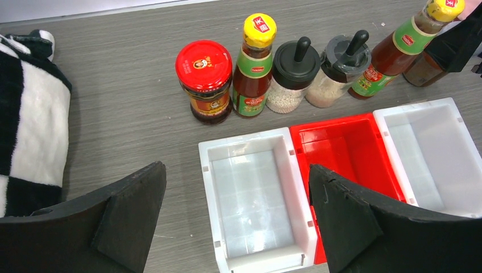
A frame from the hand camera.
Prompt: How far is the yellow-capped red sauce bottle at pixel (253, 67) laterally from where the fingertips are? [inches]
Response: Right: 0.6 inches.

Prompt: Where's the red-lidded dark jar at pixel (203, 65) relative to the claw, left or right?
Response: Left.

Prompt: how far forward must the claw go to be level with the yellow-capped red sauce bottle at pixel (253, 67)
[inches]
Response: 6.0 inches.

